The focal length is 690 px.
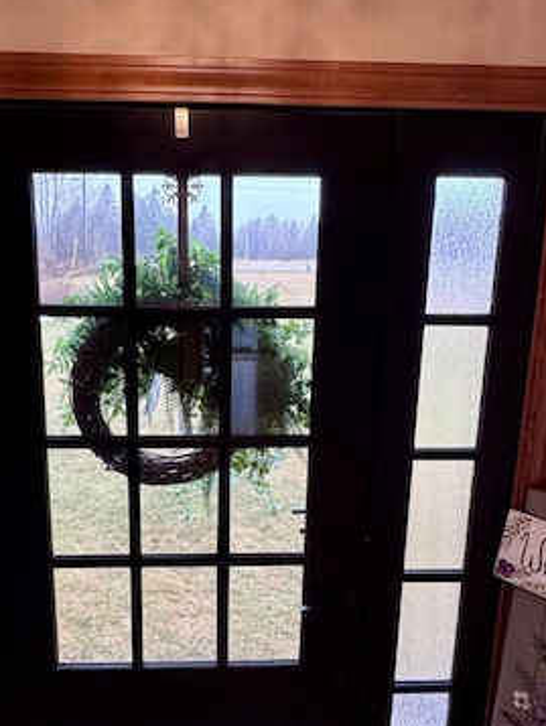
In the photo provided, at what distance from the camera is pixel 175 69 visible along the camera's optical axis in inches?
57.1

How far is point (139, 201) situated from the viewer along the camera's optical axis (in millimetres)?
1522

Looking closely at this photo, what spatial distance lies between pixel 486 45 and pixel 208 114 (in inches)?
23.6

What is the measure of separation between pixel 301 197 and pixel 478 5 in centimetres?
52

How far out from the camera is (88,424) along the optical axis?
1.60 m

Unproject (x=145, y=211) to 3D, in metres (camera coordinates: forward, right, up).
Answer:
(1.53, -0.29, 0.33)

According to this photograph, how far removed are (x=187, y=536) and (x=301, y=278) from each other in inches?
27.0

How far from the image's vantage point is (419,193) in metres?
1.58

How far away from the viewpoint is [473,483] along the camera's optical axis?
1.73 m

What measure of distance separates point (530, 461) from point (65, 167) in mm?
1266

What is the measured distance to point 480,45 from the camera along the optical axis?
1527mm

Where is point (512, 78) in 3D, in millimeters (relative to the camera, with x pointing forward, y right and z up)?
(1533, 493, 591)

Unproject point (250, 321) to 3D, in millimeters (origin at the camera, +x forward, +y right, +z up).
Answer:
(1600, -59, 89)

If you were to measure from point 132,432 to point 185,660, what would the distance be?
64 centimetres

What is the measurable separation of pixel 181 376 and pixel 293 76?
69 cm

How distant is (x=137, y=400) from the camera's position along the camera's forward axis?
1.60 m

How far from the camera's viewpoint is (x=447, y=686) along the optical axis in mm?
1828

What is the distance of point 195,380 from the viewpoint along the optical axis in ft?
5.27
